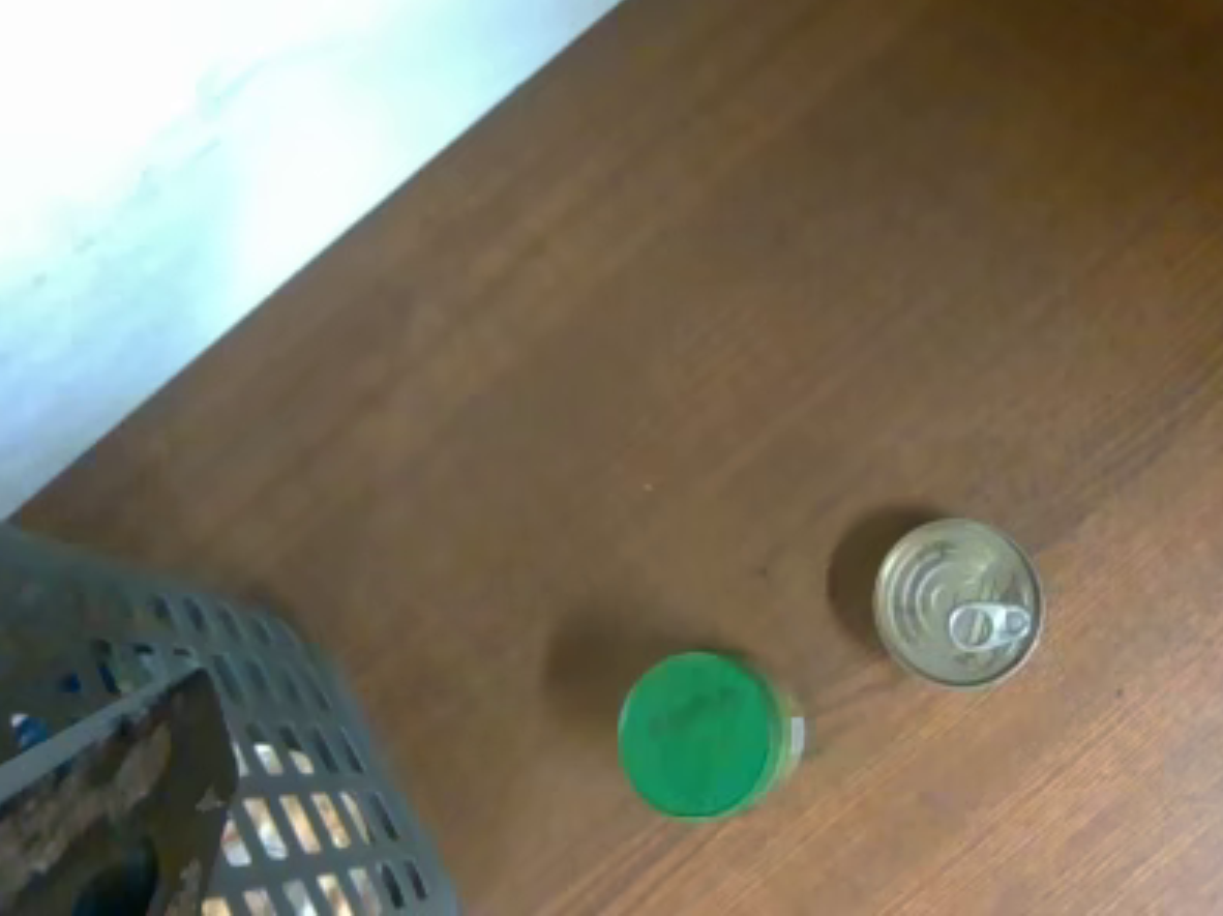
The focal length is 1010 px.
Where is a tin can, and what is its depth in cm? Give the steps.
Position in the image: (957, 597)
Opposite edges: (873, 603), (1041, 603)
Span in pixels = 1041 - 873 = 168 px
Actual span ≈ 7.5 cm
Distance from the camera = focal length * actual span / span in pixels = 1010 * 7.5 / 168 = 45.1 cm
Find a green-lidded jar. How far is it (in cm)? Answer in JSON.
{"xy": [703, 737], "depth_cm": 41.3}
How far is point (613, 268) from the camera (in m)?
0.585
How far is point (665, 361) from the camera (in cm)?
56.0
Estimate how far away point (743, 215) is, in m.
0.578
